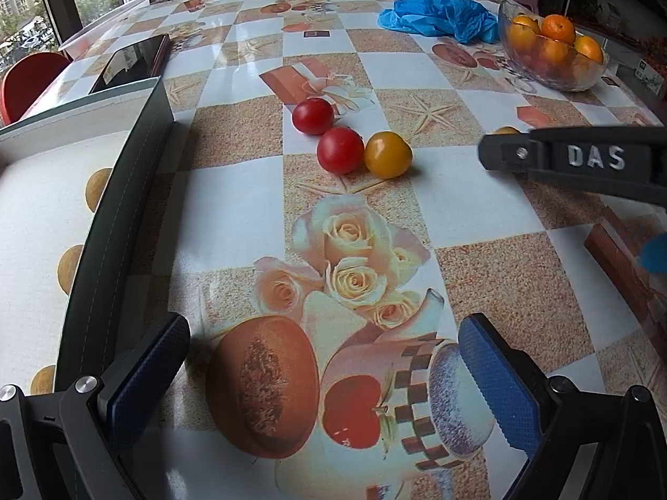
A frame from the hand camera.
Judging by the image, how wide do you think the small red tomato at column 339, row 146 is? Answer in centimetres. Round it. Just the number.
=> 2
